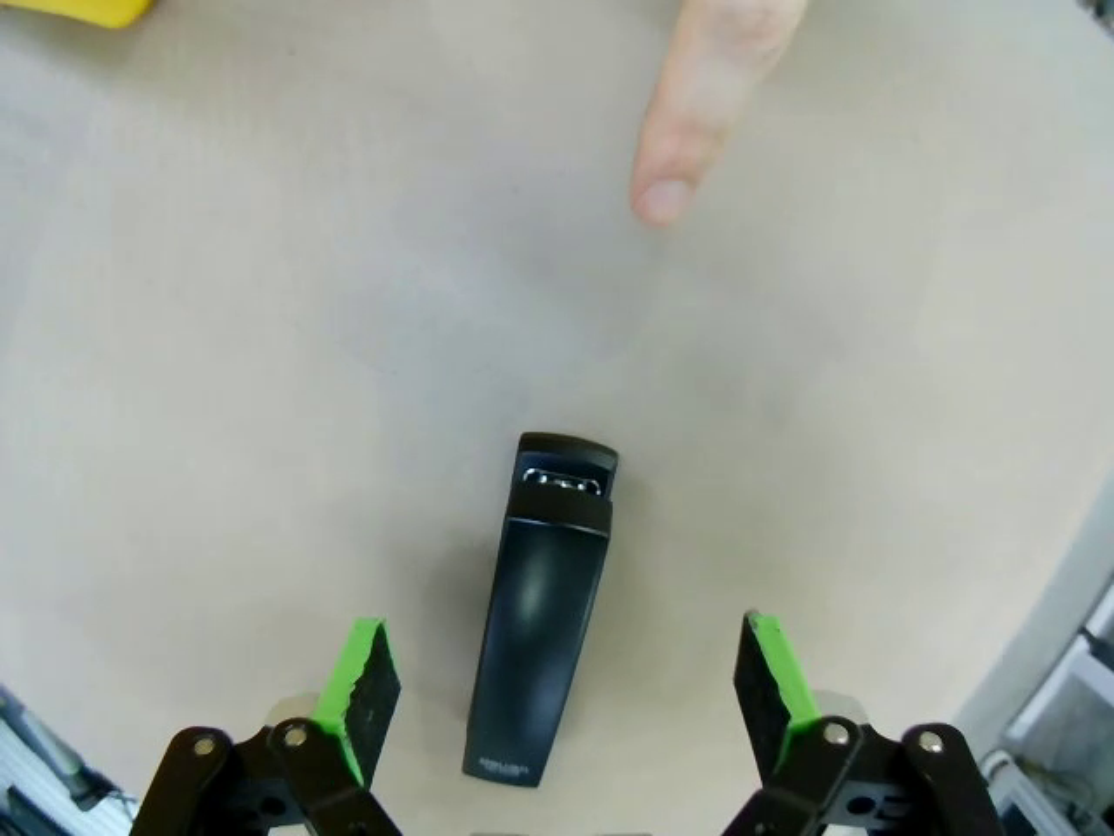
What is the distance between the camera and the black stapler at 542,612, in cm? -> About 16.3 cm.
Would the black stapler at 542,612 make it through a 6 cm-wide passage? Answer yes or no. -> Yes.
